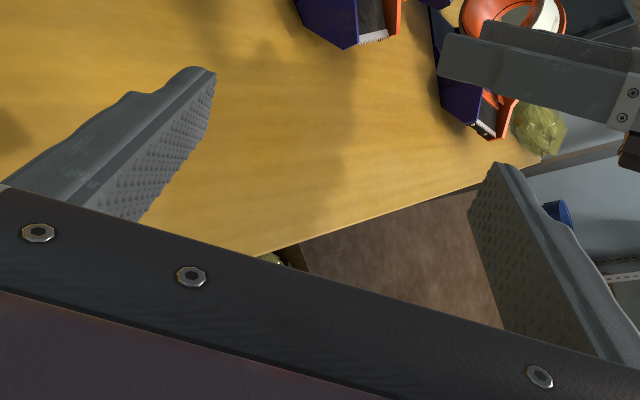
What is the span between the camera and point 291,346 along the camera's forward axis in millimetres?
64

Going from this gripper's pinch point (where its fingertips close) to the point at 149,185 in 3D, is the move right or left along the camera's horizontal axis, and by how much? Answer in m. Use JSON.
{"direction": "left", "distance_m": 0.054}

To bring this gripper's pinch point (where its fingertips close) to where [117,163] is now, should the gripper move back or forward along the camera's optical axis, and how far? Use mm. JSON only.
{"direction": "back", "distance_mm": 76}

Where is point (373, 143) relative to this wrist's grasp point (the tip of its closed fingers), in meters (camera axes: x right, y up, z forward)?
(0.030, 0.023, 0.202)

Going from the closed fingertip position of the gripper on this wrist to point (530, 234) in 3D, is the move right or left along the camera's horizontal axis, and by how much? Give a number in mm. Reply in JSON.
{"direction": "right", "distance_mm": 48}

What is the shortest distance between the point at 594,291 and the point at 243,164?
0.188 m

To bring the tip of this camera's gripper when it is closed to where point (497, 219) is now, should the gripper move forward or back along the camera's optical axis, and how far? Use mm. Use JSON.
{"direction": "back", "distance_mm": 22}

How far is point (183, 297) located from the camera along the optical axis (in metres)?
0.065

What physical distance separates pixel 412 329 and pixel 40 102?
0.178 meters

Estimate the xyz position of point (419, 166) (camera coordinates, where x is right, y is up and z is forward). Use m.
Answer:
(0.085, 0.029, 0.440)

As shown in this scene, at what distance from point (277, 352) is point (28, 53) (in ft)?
0.605

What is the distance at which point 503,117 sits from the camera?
522 mm

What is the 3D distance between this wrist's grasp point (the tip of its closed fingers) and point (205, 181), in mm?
92

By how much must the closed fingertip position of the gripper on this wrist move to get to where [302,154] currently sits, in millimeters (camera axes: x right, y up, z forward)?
(-21, 9, 129)

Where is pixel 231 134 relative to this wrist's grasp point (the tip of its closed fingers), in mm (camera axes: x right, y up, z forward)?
(-57, 15, 85)

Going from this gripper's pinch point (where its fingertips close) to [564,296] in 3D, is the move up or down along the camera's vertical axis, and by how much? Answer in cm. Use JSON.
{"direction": "down", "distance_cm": 4.1}

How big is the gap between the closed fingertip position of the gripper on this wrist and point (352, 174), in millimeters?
169

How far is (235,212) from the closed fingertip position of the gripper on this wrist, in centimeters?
9.5

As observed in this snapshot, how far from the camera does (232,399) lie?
0.054 metres

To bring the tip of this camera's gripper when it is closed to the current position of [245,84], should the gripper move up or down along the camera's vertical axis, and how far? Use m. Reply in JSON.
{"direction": "up", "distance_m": 0.046}
